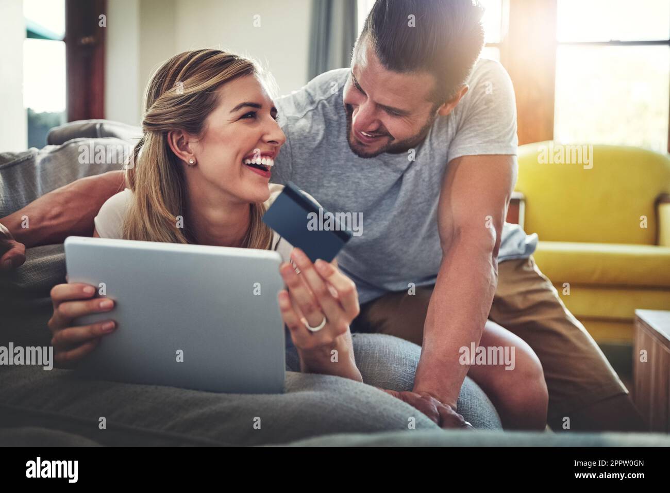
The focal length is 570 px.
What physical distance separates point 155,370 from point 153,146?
2.00ft

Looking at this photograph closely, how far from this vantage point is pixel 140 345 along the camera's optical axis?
76cm

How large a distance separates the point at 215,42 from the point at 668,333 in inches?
122

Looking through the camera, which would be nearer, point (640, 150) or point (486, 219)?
point (486, 219)

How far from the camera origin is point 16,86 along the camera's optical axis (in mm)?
2654

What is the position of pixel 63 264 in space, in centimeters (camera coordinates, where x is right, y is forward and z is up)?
(-52, 111, -3)

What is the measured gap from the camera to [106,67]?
11.1 feet

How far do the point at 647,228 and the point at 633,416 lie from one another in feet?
6.74

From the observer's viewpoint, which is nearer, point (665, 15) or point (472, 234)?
point (472, 234)

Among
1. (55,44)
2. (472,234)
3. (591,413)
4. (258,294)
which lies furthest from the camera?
(55,44)

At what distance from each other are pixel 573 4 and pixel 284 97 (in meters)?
2.99

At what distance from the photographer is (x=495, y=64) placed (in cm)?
145

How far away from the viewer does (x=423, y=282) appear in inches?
59.8

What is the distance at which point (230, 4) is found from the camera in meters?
3.61

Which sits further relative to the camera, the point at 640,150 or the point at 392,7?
the point at 640,150

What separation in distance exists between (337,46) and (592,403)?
2.78 metres

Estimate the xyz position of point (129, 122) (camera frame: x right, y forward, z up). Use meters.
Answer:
(-1.23, 3.42, 0.74)

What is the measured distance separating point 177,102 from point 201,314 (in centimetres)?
61

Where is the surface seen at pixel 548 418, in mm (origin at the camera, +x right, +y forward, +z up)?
(558, 1505, -450)

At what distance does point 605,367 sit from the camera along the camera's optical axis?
1449mm

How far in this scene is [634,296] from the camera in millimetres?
2484

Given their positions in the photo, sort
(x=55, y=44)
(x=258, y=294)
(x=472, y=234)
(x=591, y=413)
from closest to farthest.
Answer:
(x=258, y=294) → (x=472, y=234) → (x=591, y=413) → (x=55, y=44)

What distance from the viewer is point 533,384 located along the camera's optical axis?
1.21m
